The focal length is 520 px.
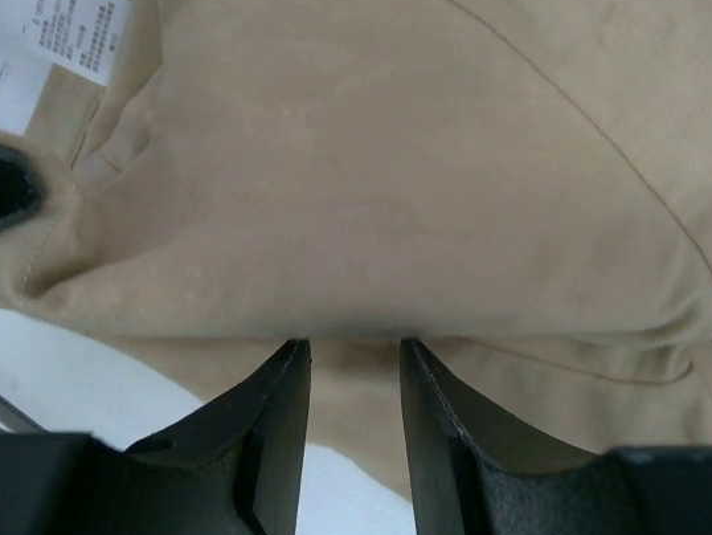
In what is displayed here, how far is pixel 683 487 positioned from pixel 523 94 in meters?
0.139

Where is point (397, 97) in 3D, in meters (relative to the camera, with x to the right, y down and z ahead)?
(0.013, -0.053, 0.164)

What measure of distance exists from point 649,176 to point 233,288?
11.7 centimetres

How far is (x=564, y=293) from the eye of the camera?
0.137 metres

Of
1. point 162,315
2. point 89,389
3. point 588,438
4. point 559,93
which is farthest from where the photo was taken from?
point 89,389

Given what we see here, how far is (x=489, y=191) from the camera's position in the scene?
154 mm

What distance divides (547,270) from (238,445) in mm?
98

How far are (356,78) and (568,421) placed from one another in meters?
0.133

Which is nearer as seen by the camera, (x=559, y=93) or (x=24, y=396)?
(x=559, y=93)

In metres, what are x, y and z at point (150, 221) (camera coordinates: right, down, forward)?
(-0.073, -0.016, 0.184)

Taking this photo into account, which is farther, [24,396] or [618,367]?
[24,396]

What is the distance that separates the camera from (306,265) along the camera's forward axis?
0.137 m

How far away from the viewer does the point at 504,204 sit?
0.496 ft

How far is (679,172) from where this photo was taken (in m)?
0.139

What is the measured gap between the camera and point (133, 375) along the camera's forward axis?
23.4 centimetres

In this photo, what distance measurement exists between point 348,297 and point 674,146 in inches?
3.78

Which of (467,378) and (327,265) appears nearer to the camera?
(327,265)

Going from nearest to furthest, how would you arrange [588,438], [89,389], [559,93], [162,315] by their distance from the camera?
[162,315], [559,93], [588,438], [89,389]

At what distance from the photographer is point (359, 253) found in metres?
0.140

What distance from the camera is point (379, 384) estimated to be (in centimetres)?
18.6

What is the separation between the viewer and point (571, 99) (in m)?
0.147

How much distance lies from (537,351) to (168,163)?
0.464 feet

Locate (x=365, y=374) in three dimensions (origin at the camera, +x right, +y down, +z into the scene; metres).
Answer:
(0.004, 0.038, 0.185)
